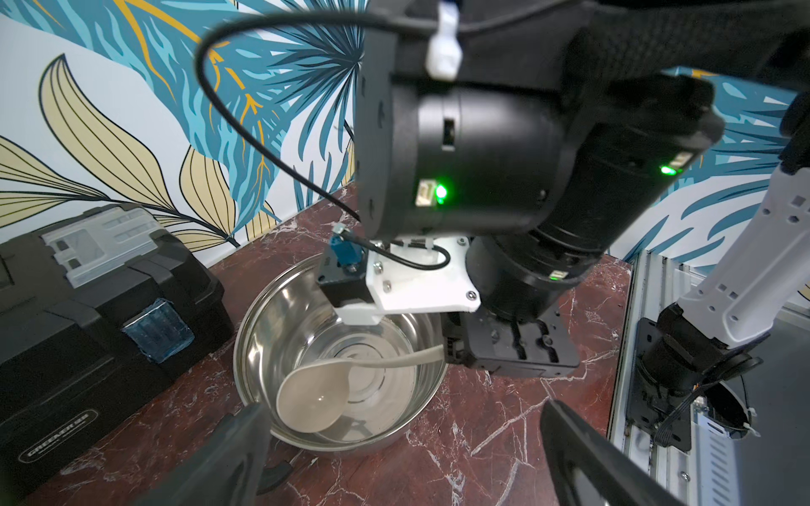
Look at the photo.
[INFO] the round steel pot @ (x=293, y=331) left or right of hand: Left.
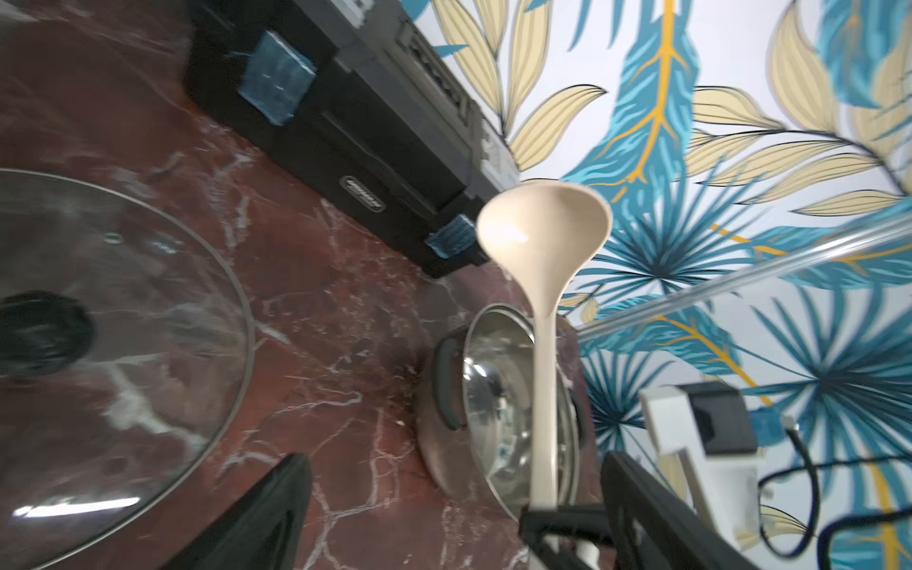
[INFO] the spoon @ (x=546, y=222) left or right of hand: Right.
